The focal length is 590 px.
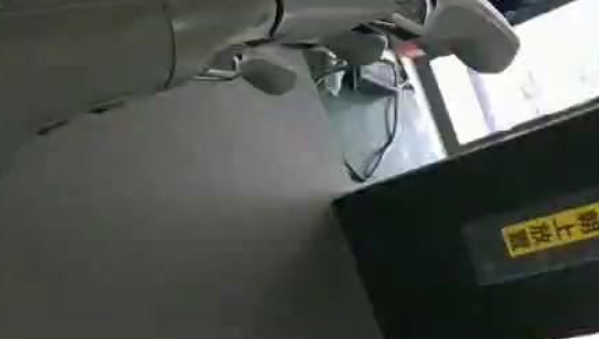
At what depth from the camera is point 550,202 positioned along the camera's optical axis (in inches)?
13.31

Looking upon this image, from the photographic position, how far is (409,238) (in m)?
0.403

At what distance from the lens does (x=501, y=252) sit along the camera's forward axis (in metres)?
0.362

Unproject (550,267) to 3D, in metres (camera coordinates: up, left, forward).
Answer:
(-0.061, -0.156, 0.343)

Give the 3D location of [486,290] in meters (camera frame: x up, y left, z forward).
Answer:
(-0.081, -0.125, 0.373)

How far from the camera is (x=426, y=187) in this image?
15.24 inches

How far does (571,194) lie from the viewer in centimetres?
33.1

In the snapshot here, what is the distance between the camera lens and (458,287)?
0.386 m

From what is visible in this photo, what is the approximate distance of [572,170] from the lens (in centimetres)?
32.8

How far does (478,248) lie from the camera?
372 millimetres

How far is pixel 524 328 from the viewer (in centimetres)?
35.9
